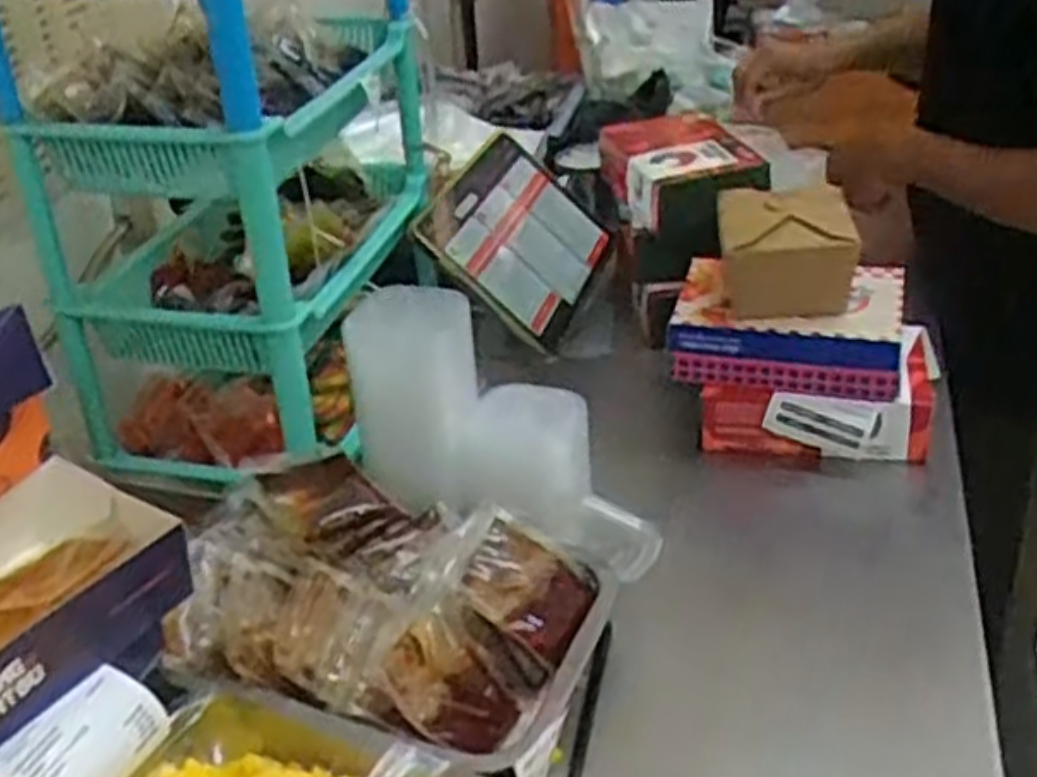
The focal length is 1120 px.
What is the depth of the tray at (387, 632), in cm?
72.4
